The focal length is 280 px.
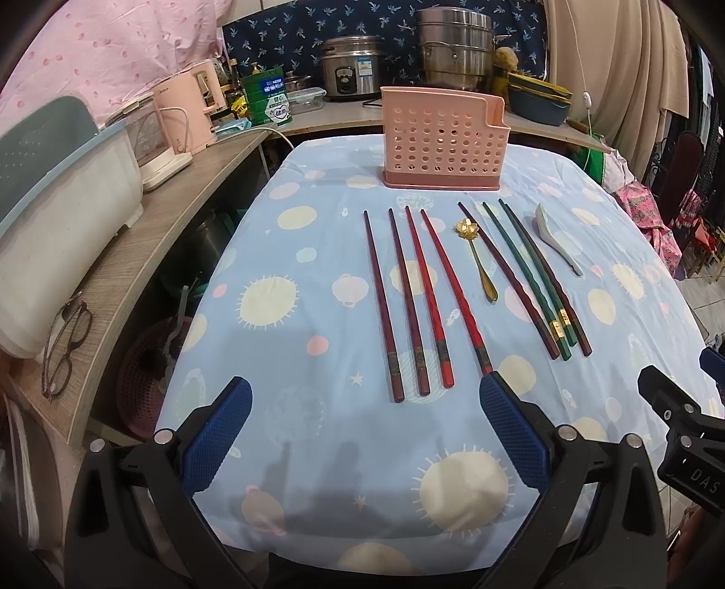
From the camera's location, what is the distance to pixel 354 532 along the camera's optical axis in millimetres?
131

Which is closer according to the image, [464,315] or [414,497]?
[414,497]

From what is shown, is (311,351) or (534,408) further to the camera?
(311,351)

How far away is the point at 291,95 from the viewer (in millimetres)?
747

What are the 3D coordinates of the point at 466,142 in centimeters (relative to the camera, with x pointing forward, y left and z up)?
(32.6, -14.2, 21.0)

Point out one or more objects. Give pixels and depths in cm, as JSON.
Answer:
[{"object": "gold flower-bowl spoon", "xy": [476, 253], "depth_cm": 28.8}, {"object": "wooden shelf", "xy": [150, 226], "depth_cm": 32.5}, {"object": "white ceramic spoon", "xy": [550, 238], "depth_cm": 28.6}, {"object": "pink perforated utensil holder", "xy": [442, 135], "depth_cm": 31.9}]

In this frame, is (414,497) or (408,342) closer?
(414,497)

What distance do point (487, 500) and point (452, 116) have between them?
1.327 feet

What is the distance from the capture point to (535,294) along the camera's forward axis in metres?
0.24

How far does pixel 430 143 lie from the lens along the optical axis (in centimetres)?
33.0

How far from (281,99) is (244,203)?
33.4 cm

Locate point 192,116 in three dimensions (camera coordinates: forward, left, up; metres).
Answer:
(0.499, 0.433, 0.450)

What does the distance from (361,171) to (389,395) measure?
36.1 cm

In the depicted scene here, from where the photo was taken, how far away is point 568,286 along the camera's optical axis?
0.25m

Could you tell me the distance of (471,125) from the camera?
304 millimetres

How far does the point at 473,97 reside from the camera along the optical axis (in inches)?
10.70

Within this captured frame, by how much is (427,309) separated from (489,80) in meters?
0.96

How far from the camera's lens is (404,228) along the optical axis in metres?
0.32
